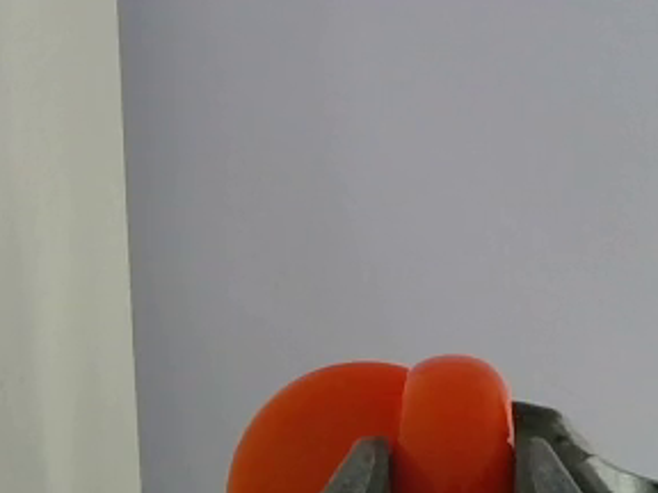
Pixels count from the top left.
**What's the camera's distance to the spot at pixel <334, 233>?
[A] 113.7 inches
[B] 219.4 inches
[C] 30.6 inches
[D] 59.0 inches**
C

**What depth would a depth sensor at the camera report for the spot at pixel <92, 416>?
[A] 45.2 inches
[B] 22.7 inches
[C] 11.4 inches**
B

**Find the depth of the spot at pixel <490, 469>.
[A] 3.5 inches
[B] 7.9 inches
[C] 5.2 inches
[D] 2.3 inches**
C

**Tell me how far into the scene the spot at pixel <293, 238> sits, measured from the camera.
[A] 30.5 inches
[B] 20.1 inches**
A

